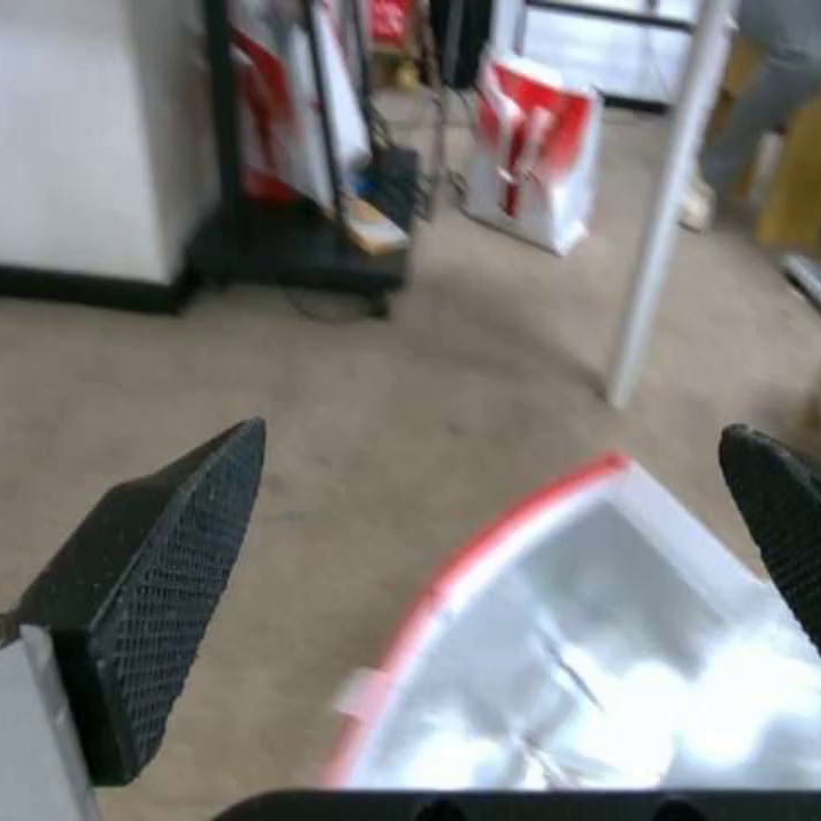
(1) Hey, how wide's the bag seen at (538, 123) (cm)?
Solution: It's about 30.4 centimeters across.
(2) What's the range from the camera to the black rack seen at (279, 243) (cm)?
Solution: Around 105.1 centimeters.
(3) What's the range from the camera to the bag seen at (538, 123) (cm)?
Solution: Looks like 128.0 centimeters.
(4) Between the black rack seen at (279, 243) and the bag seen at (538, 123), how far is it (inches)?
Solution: About 25.0 inches, straight-line.
